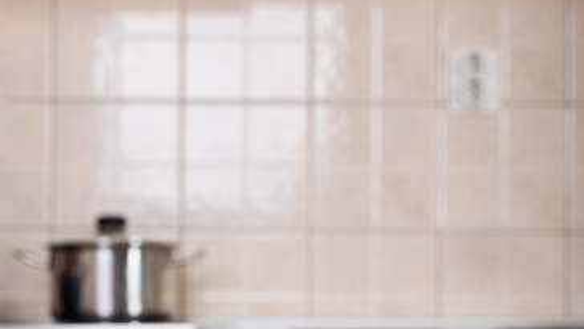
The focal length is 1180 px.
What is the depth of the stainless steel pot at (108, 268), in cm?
208.6
